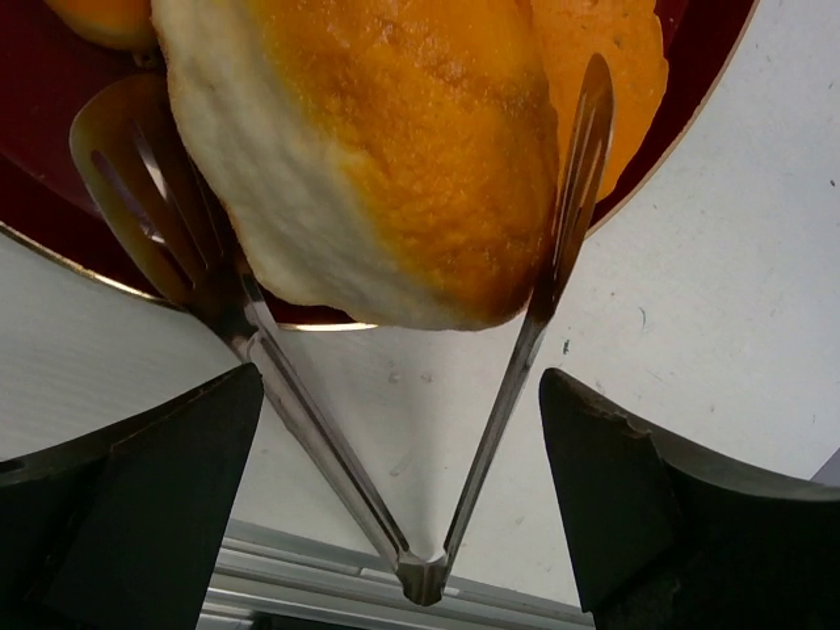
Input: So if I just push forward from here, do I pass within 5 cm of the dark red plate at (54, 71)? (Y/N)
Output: N
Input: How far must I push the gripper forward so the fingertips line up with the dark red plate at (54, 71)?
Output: approximately 7.4 cm
